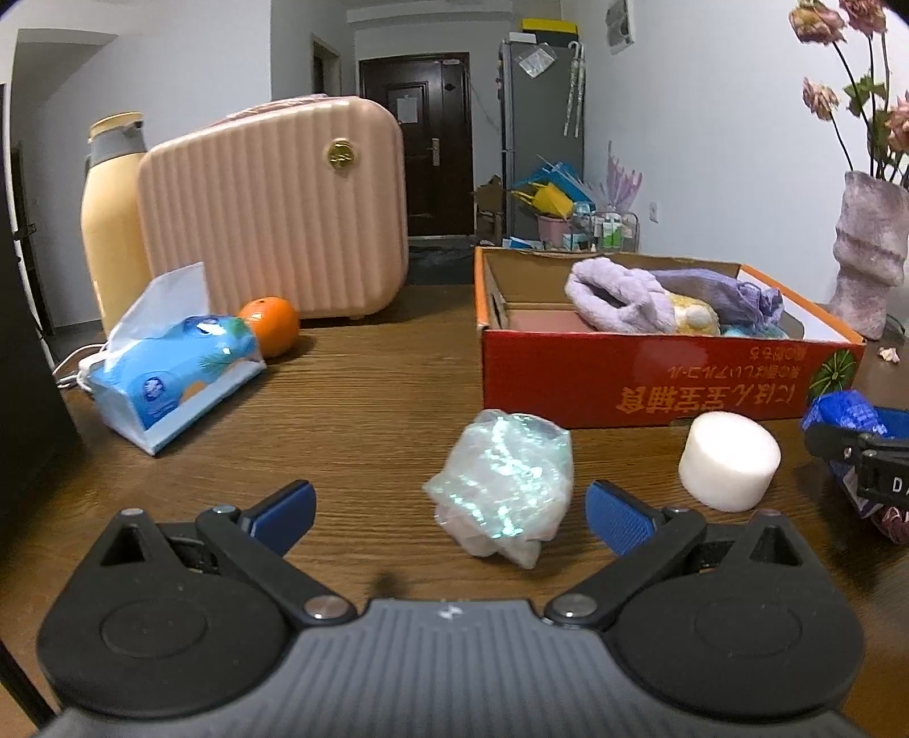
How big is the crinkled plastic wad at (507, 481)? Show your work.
Actual size: about 7.0 cm
Edge pixels: (463, 549), (548, 420)
Size in the image = sqrt((548 - 463)^2 + (549 - 420)^2) = 154 px
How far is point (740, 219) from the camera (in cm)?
102.0
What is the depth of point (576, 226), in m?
2.085
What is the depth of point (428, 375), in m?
0.347
